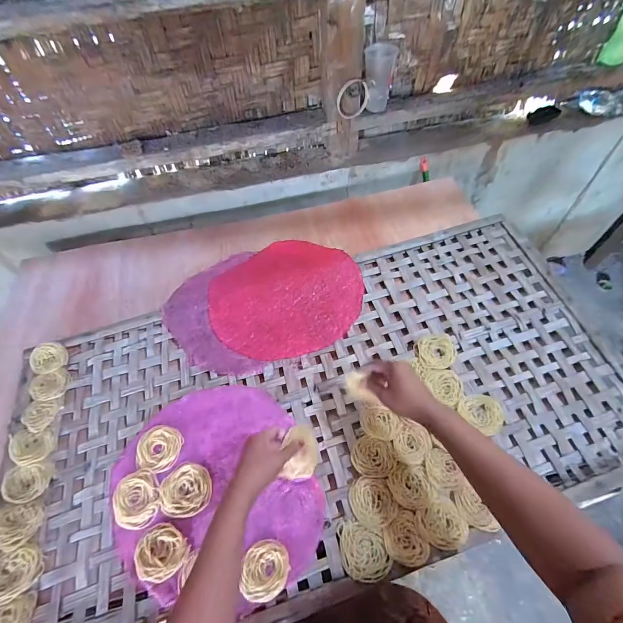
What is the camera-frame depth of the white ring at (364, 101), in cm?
87.7
